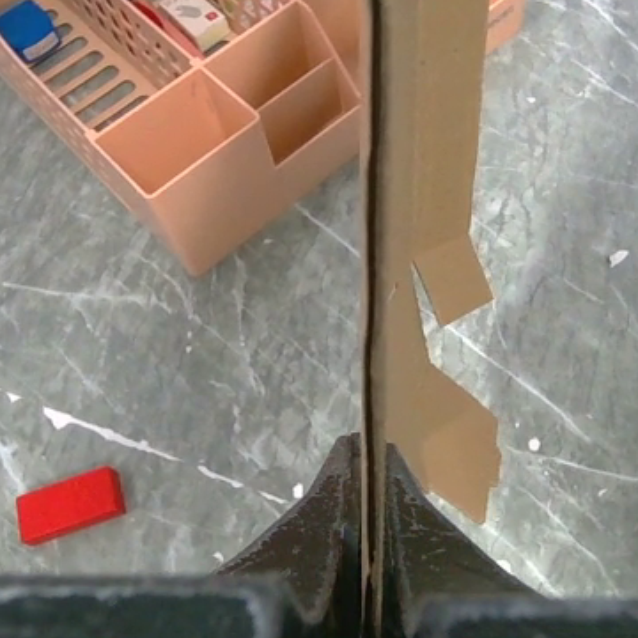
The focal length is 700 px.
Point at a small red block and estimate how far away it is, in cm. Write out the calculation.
Position in the image: (66, 507)
Edge pixels: (17, 523), (120, 488)
Size in the image = √((120 − 17)² + (523 − 488)²) = 109 px
Real size ≈ 6.1 cm
Depth = focal length × real size / size in the image = 700 × 6.1 / 109 = 39.2 cm
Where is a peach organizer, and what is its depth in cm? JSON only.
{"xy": [224, 179], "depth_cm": 42.4}
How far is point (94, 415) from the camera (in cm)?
43.8
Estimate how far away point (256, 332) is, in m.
0.453
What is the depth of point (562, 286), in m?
0.450
